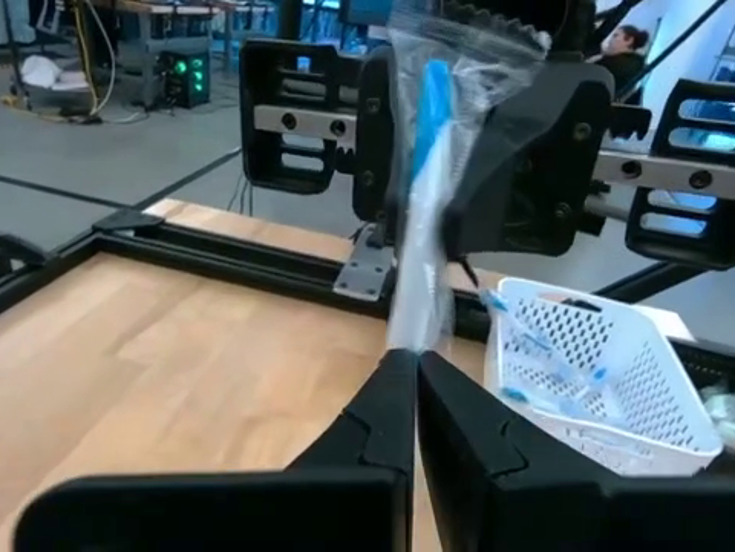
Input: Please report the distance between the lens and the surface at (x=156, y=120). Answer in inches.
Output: Around 162in
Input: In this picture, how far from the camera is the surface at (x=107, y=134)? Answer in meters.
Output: Around 3.61m
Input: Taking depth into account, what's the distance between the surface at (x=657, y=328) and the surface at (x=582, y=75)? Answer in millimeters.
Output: Around 363mm
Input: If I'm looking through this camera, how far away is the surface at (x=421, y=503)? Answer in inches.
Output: Around 14in
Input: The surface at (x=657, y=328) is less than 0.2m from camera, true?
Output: No
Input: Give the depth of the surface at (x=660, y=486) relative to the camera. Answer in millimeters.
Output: Around 35mm
